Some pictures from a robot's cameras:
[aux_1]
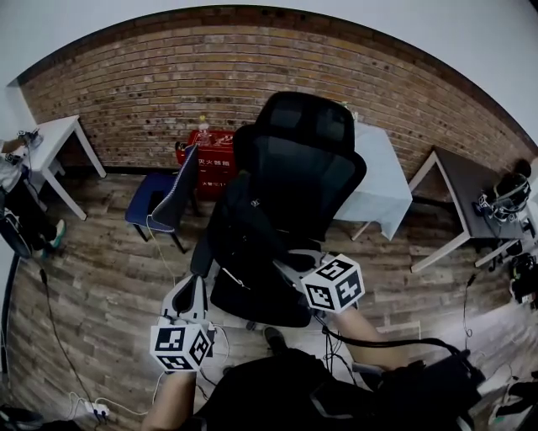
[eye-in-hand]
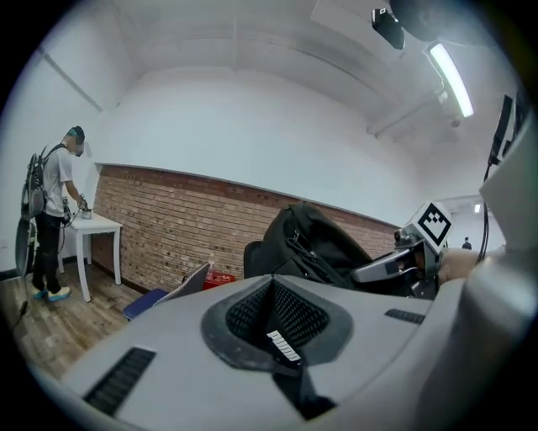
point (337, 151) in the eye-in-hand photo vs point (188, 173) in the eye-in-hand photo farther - Point (337, 151) in the eye-in-hand photo.
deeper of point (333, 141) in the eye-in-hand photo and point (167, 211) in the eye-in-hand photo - Point (333, 141) in the eye-in-hand photo.
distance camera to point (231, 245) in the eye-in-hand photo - 117.2 centimeters.
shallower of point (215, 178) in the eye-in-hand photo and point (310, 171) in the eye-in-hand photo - Point (215, 178) in the eye-in-hand photo.
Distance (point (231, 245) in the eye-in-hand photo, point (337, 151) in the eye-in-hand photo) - 154.7 centimeters.
